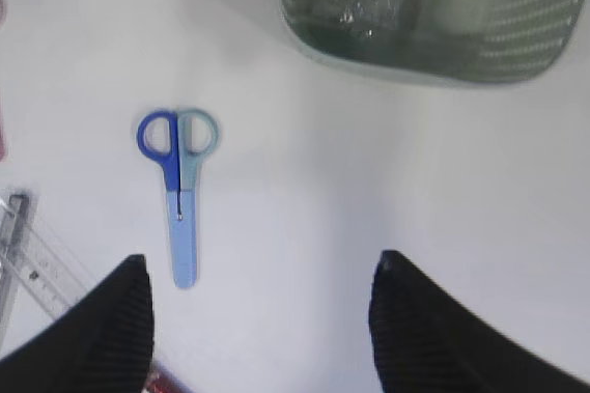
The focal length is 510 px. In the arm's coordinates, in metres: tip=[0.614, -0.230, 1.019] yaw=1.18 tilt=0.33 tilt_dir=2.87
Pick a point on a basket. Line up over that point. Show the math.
Basket: at (345, 44)
Spot straight below the gripper: (266, 164)
Offset right in the image ~ 0.053 m
Offset up in the image ~ 0.080 m
Image right, in the arm's axes = (cos(yaw), sin(yaw)) = (cos(1.18), sin(1.18)) = (0.381, 0.925)
Image up, in the arm's axes = (-sin(yaw), cos(yaw)) = (-0.925, 0.381)
Move = offset right * image right + offset up * image up = 0.053 * (0.381, 0.925) + 0.080 * (-0.925, 0.381) = (-0.054, 0.080) m
Target = tip + move = (0.614, -0.230) + (-0.054, 0.080) = (0.560, -0.150) m
Length of the move = sqrt((-0.054)**2 + 0.080**2) = 0.097 m
Lined up already (within 0.02 m)? 0.097 >= 0.02, so no
